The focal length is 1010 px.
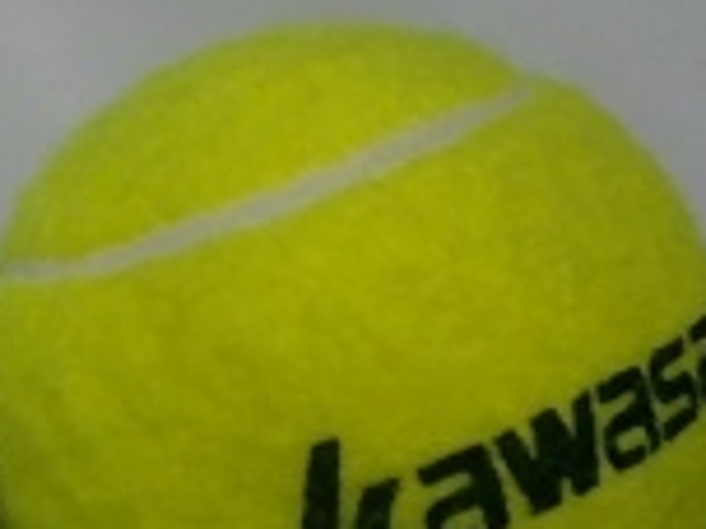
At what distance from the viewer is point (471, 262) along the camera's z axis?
0.069 meters

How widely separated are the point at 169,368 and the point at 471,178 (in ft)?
0.081

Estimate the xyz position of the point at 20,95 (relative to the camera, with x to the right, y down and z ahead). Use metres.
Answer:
(-0.067, -0.034, 0.199)

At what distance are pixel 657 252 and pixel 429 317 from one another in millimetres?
21

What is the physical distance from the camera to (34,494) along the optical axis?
0.237ft

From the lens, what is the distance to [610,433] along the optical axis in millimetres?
72

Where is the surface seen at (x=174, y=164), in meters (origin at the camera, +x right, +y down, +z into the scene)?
(-0.013, -0.007, 0.073)

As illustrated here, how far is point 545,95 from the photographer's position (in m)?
0.080

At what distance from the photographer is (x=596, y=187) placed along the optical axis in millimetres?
77

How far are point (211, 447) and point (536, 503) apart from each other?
2.2 centimetres

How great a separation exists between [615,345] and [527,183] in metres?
0.013

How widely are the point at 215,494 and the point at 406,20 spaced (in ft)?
0.535

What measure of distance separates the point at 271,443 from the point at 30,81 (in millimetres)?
155

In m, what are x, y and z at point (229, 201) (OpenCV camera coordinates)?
(-0.009, -0.004, 0.070)

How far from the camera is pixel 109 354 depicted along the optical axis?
0.069 meters

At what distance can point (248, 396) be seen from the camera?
0.067 m

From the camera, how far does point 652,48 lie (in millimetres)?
219

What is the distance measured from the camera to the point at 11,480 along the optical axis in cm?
7.4
